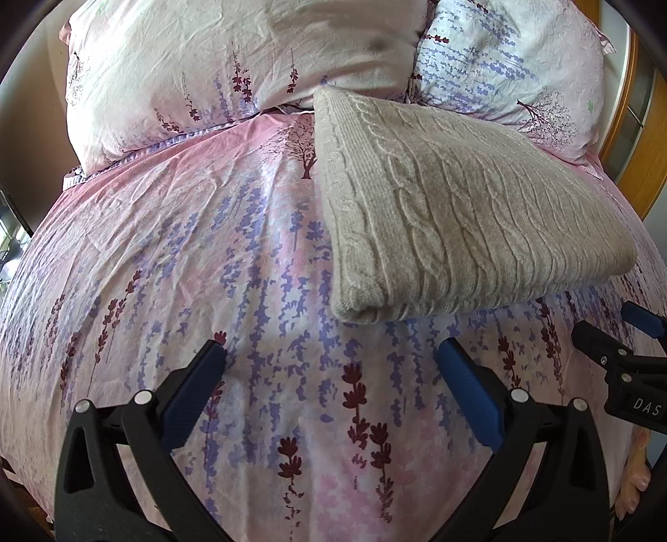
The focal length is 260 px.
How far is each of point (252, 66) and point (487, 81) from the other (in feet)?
0.902

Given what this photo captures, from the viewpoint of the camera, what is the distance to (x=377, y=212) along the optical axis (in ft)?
0.319

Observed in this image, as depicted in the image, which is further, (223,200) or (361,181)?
(223,200)

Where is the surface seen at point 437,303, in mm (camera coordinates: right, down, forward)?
(42, 12, 95)

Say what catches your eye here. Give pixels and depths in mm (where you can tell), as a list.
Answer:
- bare tree [547, 119]
- pink bedspread [175, 233]: 156 mm
- sweater [458, 208]: 101 mm

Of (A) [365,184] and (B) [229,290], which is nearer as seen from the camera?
(A) [365,184]

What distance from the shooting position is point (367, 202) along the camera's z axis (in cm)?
10.0

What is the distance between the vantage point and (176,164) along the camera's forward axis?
8.35 inches

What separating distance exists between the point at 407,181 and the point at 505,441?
101 mm

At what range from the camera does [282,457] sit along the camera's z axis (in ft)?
0.257

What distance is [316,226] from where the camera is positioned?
0.493 ft

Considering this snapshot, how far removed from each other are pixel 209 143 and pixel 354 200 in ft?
0.715

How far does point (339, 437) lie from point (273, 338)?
0.170 feet

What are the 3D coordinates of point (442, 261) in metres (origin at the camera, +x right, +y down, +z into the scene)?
(0.042, -0.004, 0.090)

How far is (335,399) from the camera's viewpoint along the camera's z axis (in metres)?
0.092

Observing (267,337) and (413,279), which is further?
(267,337)

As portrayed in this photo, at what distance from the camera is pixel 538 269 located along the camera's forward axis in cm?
9.4

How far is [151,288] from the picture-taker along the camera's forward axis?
0.129m
